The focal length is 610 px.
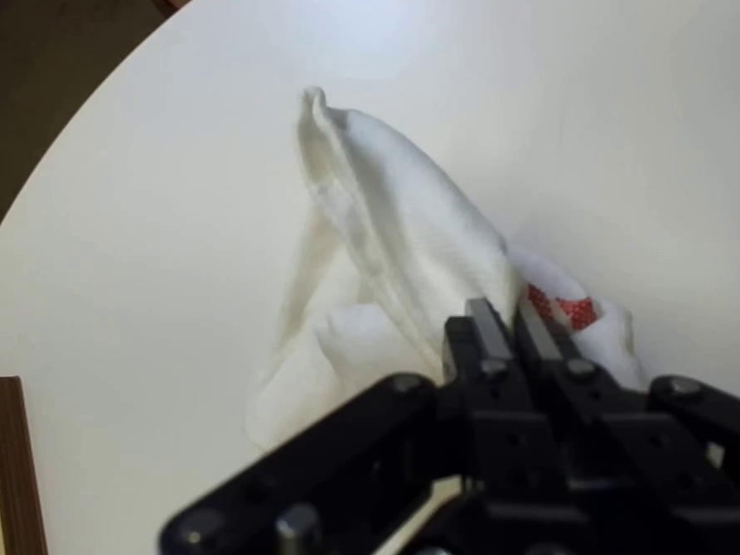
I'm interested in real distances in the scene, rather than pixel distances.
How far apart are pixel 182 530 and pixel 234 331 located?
293mm

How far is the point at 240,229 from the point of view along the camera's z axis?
38.2 cm

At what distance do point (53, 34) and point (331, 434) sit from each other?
2241 millimetres

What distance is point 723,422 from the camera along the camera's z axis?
0.111 metres

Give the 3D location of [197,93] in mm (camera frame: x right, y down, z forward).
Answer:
(-117, -125, 415)

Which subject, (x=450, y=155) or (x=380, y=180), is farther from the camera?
(x=450, y=155)

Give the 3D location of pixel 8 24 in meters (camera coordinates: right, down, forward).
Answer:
(-1.212, -0.851, 2.076)

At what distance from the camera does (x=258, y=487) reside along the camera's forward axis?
0.093 metres

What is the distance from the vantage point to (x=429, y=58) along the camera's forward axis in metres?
0.331

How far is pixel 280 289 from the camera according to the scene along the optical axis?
14.18 inches

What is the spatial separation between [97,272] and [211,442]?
162 mm

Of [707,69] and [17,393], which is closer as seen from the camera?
[707,69]

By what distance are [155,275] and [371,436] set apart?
1.122ft

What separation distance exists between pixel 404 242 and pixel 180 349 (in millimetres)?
244

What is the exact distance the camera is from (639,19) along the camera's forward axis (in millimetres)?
280

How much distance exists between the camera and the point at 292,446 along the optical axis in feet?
0.338

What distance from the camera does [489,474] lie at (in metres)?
0.090

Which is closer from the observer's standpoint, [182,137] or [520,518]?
[520,518]

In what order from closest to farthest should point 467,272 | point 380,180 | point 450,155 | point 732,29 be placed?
point 467,272
point 380,180
point 732,29
point 450,155

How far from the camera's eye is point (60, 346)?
1.485 feet

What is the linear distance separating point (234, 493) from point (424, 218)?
11.7cm

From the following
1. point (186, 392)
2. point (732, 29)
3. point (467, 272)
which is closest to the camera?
point (467, 272)

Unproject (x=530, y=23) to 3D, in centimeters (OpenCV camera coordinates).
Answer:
(8.1, -12.9, 30.6)
